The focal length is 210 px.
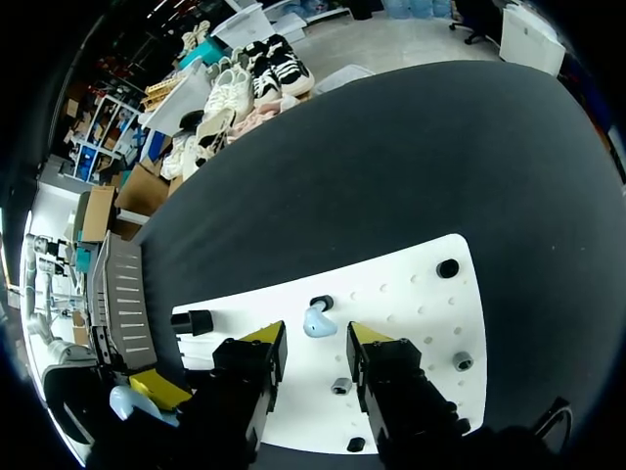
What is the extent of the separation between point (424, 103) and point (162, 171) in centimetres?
97.8

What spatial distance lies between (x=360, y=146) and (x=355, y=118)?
0.033 m

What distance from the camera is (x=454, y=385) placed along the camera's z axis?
0.090 metres

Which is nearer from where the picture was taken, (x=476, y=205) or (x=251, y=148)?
(x=476, y=205)

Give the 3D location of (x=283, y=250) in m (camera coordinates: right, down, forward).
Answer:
(-0.027, 0.003, 0.161)

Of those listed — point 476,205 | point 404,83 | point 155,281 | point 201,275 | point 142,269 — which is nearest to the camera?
point 476,205

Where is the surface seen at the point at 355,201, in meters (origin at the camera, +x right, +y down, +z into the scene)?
(0.028, -0.032, 0.145)

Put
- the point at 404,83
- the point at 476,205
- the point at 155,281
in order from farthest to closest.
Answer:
the point at 155,281 > the point at 404,83 > the point at 476,205

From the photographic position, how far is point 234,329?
6.28 inches

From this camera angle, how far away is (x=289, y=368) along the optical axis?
13.5cm

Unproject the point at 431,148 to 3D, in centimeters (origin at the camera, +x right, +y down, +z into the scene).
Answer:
(8.8, -7.5, 12.8)

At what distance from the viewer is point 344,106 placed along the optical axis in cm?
16.3

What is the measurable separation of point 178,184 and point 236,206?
72.2cm

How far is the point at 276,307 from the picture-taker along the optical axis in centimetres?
14.7

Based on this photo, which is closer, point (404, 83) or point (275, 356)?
point (275, 356)

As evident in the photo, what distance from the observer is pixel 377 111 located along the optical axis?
0.149 m

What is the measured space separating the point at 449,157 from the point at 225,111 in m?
0.670

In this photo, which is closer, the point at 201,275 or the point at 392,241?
the point at 392,241

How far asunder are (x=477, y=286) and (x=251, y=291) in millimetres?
164

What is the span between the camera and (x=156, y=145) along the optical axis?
1305mm

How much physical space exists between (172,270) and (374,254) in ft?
0.814

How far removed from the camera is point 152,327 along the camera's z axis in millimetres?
241

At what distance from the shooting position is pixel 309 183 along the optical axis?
162 millimetres
